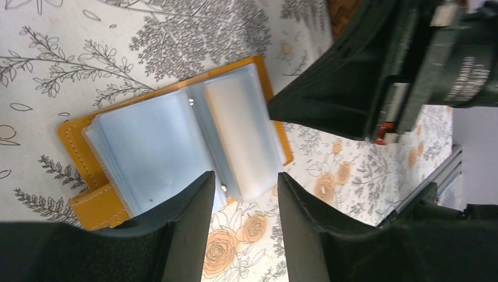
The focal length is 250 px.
Operator: How far is the fingertip position from the card holder at [103, 208]? Use millimeters.
Robot: 87 millimeters
